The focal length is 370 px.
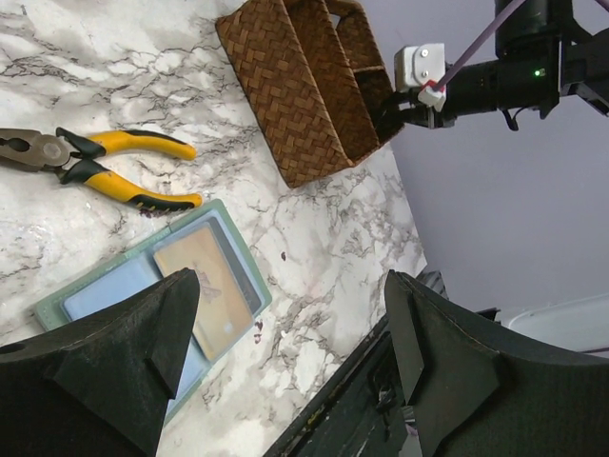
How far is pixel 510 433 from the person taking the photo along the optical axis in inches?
2.52

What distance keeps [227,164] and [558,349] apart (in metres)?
0.308

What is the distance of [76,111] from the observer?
0.236 metres

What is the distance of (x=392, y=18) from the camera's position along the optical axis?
28.80 inches

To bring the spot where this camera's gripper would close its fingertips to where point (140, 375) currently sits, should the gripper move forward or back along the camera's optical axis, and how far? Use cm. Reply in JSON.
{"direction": "back", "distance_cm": 5.0}

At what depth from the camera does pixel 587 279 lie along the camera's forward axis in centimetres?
66.0

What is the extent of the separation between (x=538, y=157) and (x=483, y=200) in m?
0.116

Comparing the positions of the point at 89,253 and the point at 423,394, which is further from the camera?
the point at 89,253

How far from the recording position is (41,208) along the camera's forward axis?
0.207 meters

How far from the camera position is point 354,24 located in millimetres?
548

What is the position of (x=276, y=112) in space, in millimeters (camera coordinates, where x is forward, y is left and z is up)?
(378, 32, 122)

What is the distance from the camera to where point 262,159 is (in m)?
0.388

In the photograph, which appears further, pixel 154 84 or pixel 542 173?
pixel 542 173

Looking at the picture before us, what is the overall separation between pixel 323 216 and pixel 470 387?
0.389m

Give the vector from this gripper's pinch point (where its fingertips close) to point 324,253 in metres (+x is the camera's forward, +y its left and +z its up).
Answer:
(0.295, -0.026, -0.006)

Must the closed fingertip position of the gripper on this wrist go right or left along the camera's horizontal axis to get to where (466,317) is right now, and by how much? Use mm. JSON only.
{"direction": "right", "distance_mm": 47}

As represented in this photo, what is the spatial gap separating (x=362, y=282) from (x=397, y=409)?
172 millimetres

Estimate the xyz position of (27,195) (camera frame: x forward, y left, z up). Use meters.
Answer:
(0.203, 0.154, 0.021)

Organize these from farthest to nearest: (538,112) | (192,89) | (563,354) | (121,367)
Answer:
(538,112) > (192,89) > (121,367) > (563,354)

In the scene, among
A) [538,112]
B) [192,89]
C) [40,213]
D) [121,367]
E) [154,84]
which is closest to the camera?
[121,367]

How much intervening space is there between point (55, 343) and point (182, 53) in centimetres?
31.5

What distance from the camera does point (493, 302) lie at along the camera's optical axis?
0.748 metres

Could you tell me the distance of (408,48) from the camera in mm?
372

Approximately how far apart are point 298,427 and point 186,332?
25.2 centimetres

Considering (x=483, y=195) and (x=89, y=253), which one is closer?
(x=89, y=253)

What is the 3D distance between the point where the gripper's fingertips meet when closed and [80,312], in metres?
0.136

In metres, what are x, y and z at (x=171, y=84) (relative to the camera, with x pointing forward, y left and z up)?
(0.308, 0.113, 0.124)
